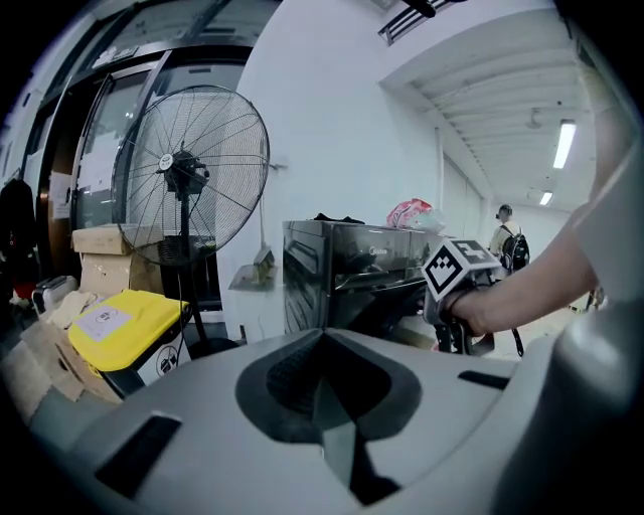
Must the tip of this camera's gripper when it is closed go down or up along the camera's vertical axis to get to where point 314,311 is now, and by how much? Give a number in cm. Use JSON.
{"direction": "down", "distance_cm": 7.3}

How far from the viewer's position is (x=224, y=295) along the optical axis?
0.83 metres

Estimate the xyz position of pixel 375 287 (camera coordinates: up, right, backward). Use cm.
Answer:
(-6.6, 11.6, -31.6)

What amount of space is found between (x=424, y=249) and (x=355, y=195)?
863 millimetres

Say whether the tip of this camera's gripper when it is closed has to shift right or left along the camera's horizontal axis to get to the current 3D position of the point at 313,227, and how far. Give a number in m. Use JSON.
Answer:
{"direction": "left", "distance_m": 0.028}

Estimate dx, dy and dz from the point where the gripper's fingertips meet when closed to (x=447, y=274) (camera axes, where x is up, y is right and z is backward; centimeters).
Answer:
(3.0, 16.1, -6.2)

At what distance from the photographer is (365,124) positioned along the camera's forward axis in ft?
3.30

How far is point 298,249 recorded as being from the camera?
1.472 feet

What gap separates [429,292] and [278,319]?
2.561 ft

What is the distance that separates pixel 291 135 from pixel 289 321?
42.66 inches

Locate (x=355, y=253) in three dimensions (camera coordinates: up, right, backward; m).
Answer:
(0.005, 0.062, -0.282)

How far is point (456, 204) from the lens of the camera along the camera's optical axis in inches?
84.06

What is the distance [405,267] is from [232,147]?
40.25 inches

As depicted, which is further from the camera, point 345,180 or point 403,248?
point 345,180

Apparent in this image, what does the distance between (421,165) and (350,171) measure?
1054mm

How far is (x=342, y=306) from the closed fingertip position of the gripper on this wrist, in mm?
193

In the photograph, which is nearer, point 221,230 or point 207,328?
point 221,230

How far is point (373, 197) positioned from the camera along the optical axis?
1.18 metres

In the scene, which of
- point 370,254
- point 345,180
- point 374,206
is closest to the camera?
point 370,254

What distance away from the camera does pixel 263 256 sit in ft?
2.49

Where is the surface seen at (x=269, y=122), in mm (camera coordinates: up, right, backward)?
(836, -331, -727)

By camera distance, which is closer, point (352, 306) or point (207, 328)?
point (352, 306)

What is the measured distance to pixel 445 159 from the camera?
5.894 ft

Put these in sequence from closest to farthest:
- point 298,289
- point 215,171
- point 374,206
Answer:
point 298,289
point 215,171
point 374,206

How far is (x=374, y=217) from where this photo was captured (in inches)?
47.90

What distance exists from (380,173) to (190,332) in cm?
198.4

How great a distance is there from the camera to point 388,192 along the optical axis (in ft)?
4.06
